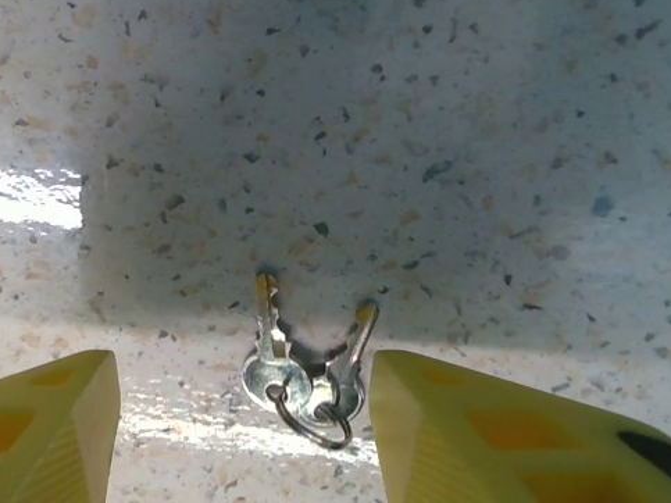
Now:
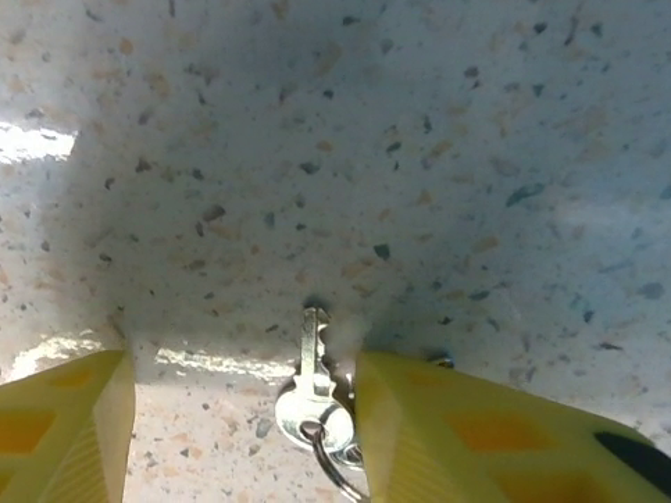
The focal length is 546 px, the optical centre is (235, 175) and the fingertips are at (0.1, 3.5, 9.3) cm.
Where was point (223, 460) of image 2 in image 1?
[201, 435]
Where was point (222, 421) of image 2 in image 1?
[198, 398]
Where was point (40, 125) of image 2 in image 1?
[25, 132]
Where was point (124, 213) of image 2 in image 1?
[98, 205]
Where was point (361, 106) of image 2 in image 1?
[289, 101]
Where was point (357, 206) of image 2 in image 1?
[295, 189]
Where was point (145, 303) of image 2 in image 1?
[121, 287]
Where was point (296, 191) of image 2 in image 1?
[242, 178]
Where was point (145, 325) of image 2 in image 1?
[122, 308]
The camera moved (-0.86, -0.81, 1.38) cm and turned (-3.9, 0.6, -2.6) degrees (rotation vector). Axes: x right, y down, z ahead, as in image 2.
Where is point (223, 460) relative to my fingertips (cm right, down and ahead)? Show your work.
In image 1: (201, 435)
Lens distortion: small
With the camera's turn undone = (201, 435) rotated by (3.9, -0.6, 2.6) degrees = (186, 389)
Disparity in y = 389 - 460 = -71 px
Pixels from centre = 389 - 175 = 214 px
Depth = (focal length · move down - pixels from centre · move ahead) / disparity = (546 · (-0.81) - 214 · 1.38) / (-71) = (-442.26 - 295.32) / (-71) = -737.58 / (-71) = 10.4 cm
Right of the camera = (x - centre x) · depth / focal length = (223 - 235) · 10.4 / 546 = -0.2 cm
Down from the camera = (y - centre y) · depth / focal length = (460 - 175) · 10.4 / 546 = 5.4 cm
From the fingertips = (right, down, depth) - fingertips = (-0.2, 5.4, 10.4) - (0.1, 3.5, 9.3) = (-0.3, 1.9, 1.1) cm
Is that point where the fingertips would close? no
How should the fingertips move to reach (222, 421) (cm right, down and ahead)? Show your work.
In image 1: (198, 398)
Lens distortion: small
With the camera's turn undone = (198, 398) rotated by (3.9, -0.6, 2.6) degrees = (184, 354)
Disparity in y = 354 - 421 = -67 px
Pixels from centre = 354 - 175 = 179 px
Depth = (focal length · move down - pixels from centre · move ahead) / disparity = (546 · (-0.81) - 179 · 1.38) / (-67) = (-442.26 - 247.02) / (-67) = -689.28 / (-67) = 10.3 cm
Right of the camera = (x - centre x) · depth / focal length = (222 - 235) · 10.3 / 546 = -0.2 cm
Down from the camera = (y - centre y) · depth / focal length = (421 - 175) · 10.3 / 546 = 4.6 cm
From the fingertips = (right, down, depth) - fingertips = (-0.2, 4.6, 10.3) - (0.1, 3.5, 9.3) = (-0.3, 1.1, 1.0) cm
Is that point where the fingertips would close? maybe
